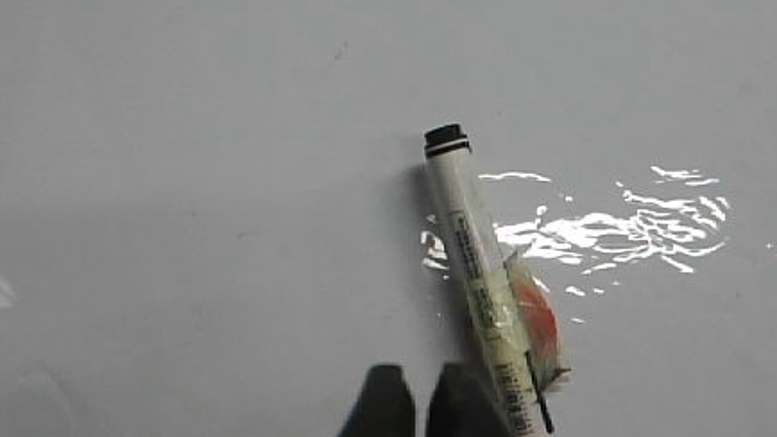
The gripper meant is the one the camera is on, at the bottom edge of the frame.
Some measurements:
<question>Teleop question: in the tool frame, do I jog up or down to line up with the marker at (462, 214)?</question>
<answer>down</answer>
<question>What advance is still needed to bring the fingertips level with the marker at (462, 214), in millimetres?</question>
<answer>176 mm</answer>
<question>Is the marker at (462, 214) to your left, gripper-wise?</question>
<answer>no</answer>
